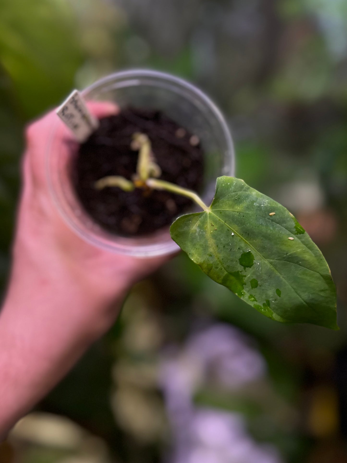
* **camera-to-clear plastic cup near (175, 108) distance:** 280 millimeters.
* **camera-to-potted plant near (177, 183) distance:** 261 millimeters.
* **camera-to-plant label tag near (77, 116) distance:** 225 millimeters.
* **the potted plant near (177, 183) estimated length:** 169 millimeters.
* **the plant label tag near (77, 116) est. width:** 12 millimeters.
